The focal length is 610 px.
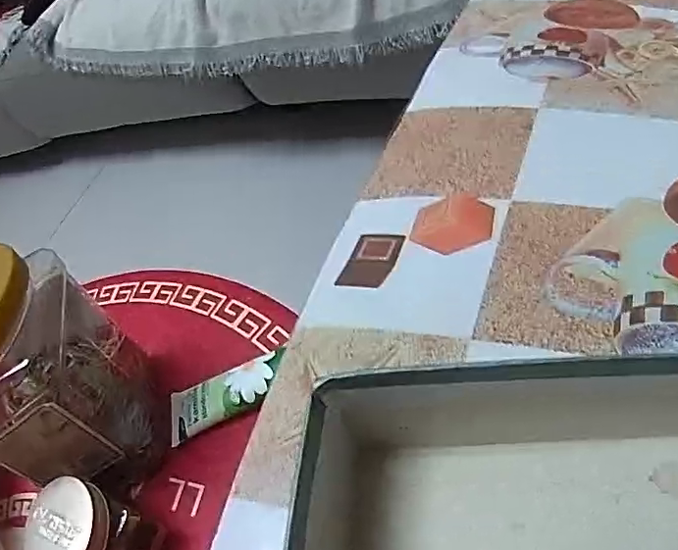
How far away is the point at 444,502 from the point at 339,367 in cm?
6.0

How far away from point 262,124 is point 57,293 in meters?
1.056

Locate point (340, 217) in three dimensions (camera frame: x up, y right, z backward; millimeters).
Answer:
(104, 1, -1092)

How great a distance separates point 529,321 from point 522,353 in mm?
12

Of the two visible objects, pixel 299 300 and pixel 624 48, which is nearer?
pixel 624 48

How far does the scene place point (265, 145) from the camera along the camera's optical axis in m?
1.323

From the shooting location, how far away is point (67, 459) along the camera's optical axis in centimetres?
38.5

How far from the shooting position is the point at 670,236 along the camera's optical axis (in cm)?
18.9

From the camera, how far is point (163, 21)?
1044 millimetres

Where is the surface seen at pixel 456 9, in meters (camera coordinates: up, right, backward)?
(0.385, 0.136, -0.799)

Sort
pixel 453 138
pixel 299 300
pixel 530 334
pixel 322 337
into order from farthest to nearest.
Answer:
1. pixel 299 300
2. pixel 453 138
3. pixel 322 337
4. pixel 530 334

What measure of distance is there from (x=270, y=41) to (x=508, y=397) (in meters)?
0.953

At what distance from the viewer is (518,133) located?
0.811ft

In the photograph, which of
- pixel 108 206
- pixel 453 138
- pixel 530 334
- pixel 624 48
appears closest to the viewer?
pixel 530 334

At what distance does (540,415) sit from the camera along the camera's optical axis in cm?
14.4

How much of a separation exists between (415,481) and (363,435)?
0.063 ft

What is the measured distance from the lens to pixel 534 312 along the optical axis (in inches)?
7.26

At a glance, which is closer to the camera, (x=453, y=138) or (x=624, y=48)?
(x=453, y=138)

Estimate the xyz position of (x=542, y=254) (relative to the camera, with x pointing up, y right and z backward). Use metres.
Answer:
(0.008, 0.068, -0.199)

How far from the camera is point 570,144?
0.768 feet

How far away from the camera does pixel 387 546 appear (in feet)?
0.484

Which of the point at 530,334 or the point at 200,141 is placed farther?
the point at 200,141

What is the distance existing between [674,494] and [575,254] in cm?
9.1
